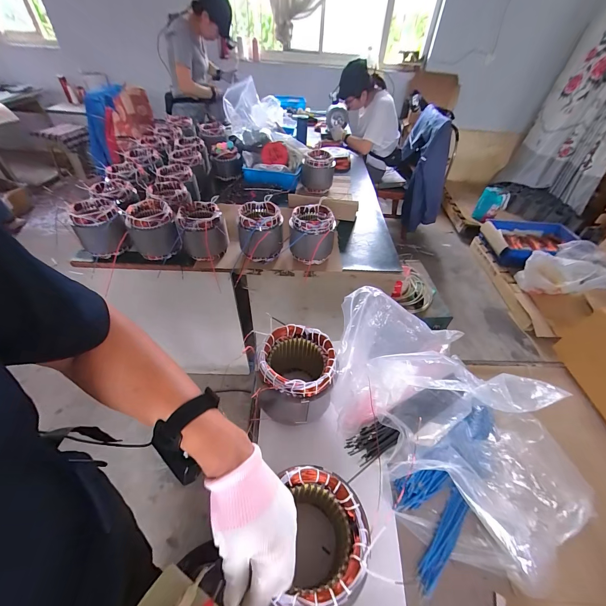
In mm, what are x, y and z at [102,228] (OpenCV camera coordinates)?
(-702, -261, 1003)

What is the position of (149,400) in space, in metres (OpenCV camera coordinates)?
(-0.170, 0.108, 0.317)

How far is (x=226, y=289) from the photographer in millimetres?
1070

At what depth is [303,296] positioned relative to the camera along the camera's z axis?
122.5cm

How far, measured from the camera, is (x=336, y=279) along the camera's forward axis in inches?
43.84

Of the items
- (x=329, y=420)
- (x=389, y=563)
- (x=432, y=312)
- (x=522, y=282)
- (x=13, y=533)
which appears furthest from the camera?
(x=522, y=282)

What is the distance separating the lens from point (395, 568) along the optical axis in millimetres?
442

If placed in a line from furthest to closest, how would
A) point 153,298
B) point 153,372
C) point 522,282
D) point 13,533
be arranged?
point 522,282 > point 153,298 > point 153,372 > point 13,533

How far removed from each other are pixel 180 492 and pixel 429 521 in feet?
3.612

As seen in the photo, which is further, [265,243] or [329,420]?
[265,243]

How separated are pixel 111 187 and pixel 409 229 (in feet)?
7.747

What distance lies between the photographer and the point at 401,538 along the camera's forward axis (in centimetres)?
47.1

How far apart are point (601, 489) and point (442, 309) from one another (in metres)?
1.018

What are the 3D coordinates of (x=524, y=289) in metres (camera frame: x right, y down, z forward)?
(1.651, -0.104, 2.127)

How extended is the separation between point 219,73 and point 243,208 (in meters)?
1.819

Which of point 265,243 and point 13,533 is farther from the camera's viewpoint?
point 265,243

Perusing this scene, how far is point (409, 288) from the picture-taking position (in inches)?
60.62

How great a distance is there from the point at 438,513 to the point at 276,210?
0.919 metres

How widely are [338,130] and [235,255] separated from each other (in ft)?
5.315

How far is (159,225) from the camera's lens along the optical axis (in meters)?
0.974

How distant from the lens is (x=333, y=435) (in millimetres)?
559

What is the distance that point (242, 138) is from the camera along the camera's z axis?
1624mm

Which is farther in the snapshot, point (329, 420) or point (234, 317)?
point (234, 317)
